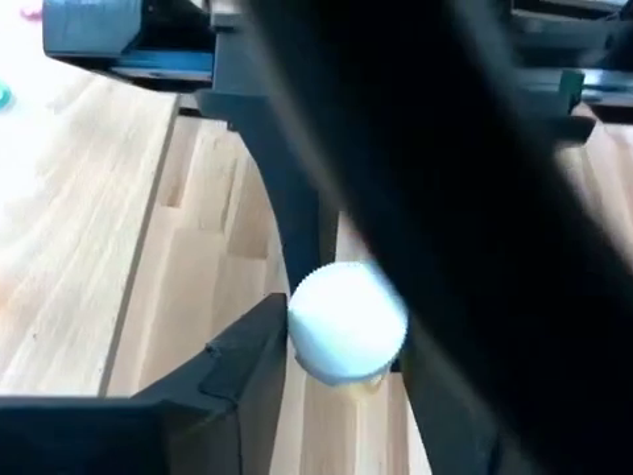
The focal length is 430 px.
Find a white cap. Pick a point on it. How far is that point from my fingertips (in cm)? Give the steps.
Where the fingertips would meet: pixel (349, 315), depth ≈ 11.0 cm
White cap: pixel (347, 322), depth ≈ 9.2 cm
Ahead = object depth - fingertip depth = 9.2 - 11.0 = -1.8 cm
Right of the fingertips ≈ -0.2 cm
Down from the fingertips ≈ -0.2 cm
Straight-line distance = sqrt(ahead^2 + right^2 + down^2) = sqrt((-1.8)^2 + (-0.2)^2 + (-0.2)^2) = 1.8 cm
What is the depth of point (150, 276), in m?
0.38
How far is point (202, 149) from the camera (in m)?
0.45
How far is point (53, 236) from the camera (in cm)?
23.9
